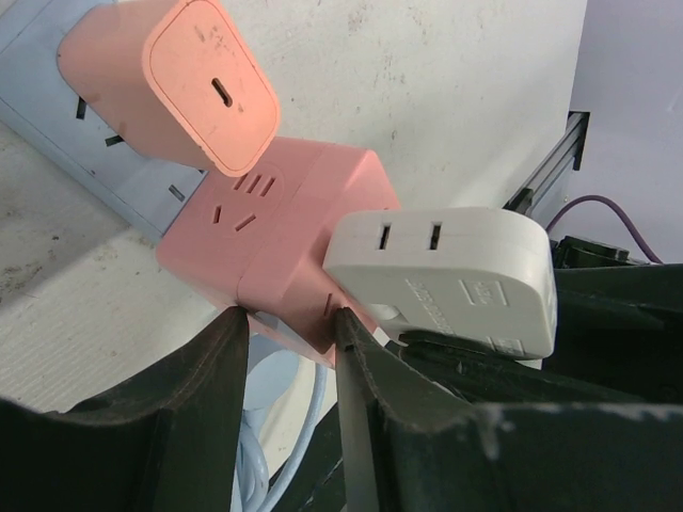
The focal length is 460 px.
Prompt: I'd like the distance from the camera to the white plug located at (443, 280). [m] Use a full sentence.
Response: From the lens, the white plug located at (443, 280) is about 0.121 m away.

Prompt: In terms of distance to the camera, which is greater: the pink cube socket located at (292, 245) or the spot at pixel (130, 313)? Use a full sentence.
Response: Given the pink cube socket located at (292, 245) and the spot at pixel (130, 313), the farther one from the lens is the spot at pixel (130, 313).

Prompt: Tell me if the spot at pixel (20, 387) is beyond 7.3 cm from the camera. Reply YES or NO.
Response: YES

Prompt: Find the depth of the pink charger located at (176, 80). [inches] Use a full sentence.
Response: The depth of the pink charger located at (176, 80) is 3.9 in.

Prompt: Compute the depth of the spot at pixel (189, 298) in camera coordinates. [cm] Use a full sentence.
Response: From the lens, the spot at pixel (189, 298) is about 21.0 cm away.

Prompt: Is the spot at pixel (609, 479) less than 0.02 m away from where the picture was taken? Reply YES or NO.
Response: NO

